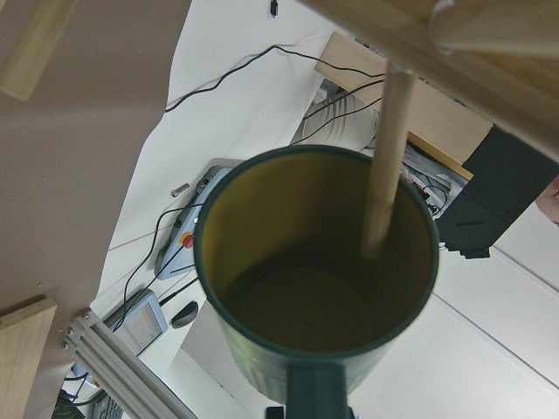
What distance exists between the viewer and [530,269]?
2041 mm

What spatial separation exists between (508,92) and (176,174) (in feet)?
2.29

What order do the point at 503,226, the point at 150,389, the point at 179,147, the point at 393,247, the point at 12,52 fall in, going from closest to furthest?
the point at 12,52
the point at 393,247
the point at 150,389
the point at 179,147
the point at 503,226

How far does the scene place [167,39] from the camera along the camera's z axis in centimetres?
37.0

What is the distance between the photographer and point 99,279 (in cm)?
53.4

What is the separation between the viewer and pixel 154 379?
53.1 centimetres

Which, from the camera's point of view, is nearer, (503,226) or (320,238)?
(320,238)

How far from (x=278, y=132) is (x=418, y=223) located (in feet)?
2.96

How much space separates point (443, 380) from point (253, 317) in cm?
258.9

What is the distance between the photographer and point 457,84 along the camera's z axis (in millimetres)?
99

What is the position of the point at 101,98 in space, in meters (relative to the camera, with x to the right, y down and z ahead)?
(-0.155, -0.099, 0.352)

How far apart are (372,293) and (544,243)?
2204 millimetres

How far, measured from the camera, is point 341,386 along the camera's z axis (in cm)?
10.8

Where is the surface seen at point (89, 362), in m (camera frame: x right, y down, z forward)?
(-0.254, 0.201, 0.540)

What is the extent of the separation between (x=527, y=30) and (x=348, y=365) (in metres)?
0.09

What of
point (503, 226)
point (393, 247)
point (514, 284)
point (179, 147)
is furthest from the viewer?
point (514, 284)

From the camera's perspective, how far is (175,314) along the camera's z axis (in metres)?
1.25

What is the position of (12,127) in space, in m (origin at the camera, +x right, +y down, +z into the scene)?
(-0.198, -0.063, 0.300)

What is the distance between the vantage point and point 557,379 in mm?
2113

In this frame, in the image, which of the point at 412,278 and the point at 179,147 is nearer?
the point at 412,278

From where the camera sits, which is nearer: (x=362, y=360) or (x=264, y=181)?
(x=362, y=360)

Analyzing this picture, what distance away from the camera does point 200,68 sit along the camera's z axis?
1.998 ft

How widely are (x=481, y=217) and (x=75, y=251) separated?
0.77m
